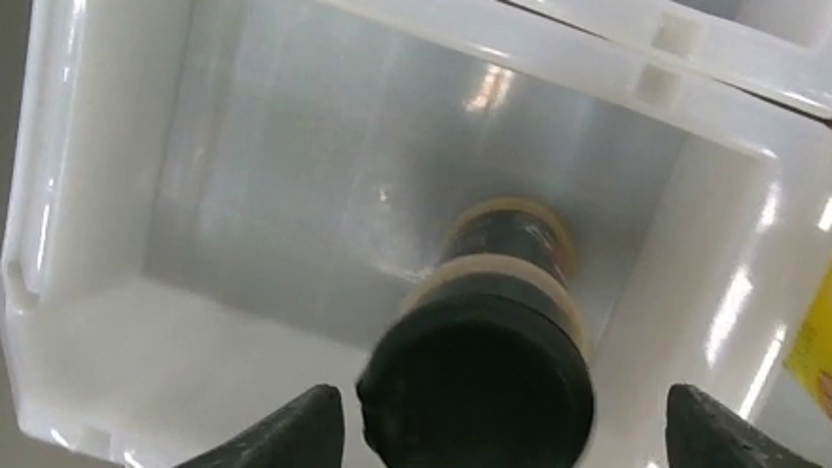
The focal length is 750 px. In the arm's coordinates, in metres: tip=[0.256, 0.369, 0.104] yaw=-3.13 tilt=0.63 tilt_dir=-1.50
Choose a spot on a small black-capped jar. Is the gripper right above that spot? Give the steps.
Small black-capped jar: pixel (474, 387)
Spot straight below the gripper: (504, 400)
Gap right in the picture ≈ -0.004 m
Gap up in the picture ≈ 0.011 m
Picture right, in the arm's axes = (cos(yaw), sin(yaw)) = (cos(-3.13), sin(-3.13)) = (-1.000, -0.012)
Picture up, in the arm's axes = (-sin(yaw), cos(yaw)) = (0.012, -1.000)
Move = gap right × picture right + gap up × picture up = -0.004 × (-1.000, -0.012) + 0.011 × (0.012, -1.000) = (0.004, -0.011) m
Goal = tip + move = (0.256, 0.369) + (0.004, -0.011) = (0.260, 0.358) m
Distance to move = √(0.004² + (-0.011)²) = 0.012 m
Lined up (within 0.02 m)? 0.012 < 0.02, so yes
